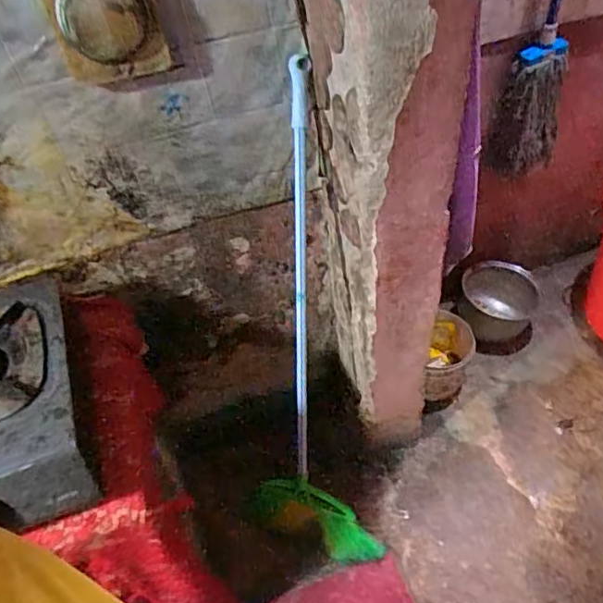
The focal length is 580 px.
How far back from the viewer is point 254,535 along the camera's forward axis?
134.9cm

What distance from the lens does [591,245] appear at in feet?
5.567

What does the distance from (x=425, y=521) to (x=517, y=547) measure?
215mm

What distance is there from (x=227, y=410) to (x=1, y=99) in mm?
797

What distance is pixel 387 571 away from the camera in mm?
1292

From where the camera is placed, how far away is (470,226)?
3.597ft

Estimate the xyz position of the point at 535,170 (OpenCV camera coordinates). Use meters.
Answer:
(0.631, -0.353, 1.545)

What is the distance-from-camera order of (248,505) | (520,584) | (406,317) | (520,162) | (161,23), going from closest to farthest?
(161,23) < (406,317) < (520,584) < (248,505) < (520,162)

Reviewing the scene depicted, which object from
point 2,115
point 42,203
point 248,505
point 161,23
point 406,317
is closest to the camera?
point 161,23

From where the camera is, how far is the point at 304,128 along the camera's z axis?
986 mm

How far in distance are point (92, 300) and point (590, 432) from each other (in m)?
1.287

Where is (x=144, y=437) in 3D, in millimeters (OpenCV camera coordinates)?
(-330, 289, 1227)

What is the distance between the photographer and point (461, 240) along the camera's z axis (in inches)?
44.07

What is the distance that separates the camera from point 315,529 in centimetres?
134.6

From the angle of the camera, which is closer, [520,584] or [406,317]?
[406,317]

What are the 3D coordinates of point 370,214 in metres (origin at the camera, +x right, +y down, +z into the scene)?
(0.107, -0.134, 0.895)

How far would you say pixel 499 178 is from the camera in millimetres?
1578

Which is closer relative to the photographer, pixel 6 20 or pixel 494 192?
pixel 6 20

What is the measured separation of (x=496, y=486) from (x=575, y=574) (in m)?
0.255

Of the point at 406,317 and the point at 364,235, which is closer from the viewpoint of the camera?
the point at 364,235

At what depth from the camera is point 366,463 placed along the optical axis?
1552 millimetres

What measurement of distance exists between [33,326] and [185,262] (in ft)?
1.088

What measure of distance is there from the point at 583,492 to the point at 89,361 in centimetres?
121.7
